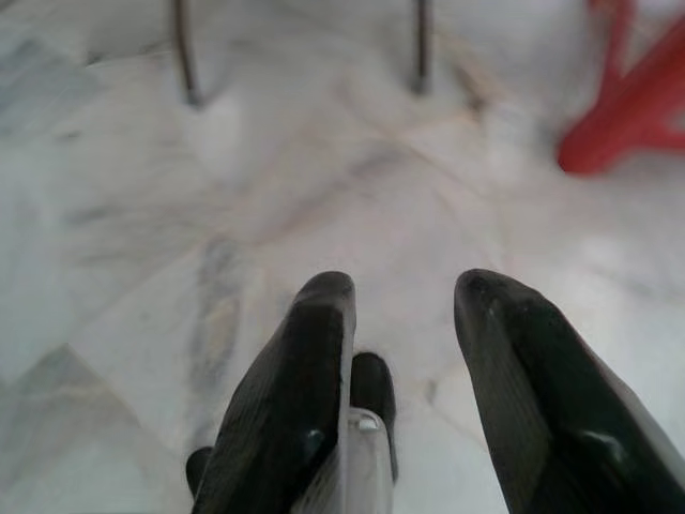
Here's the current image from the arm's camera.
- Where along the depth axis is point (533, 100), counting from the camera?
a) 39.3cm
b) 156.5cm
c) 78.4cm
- c
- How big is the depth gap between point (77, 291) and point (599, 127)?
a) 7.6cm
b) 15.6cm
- b
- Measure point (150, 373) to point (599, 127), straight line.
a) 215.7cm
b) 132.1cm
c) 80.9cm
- c
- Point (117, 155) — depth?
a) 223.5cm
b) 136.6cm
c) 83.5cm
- c
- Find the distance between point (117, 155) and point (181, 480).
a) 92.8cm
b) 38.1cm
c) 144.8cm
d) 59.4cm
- d
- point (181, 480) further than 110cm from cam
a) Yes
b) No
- b
